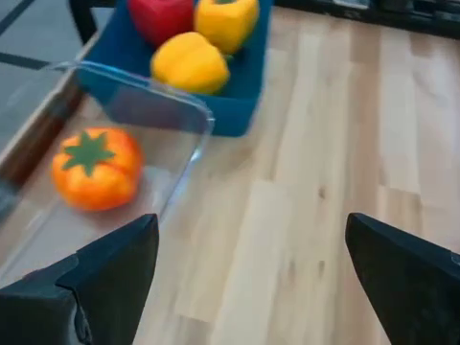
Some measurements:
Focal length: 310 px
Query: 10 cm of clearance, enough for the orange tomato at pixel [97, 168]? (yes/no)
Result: Yes.
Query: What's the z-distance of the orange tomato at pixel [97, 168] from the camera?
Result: 257 mm.
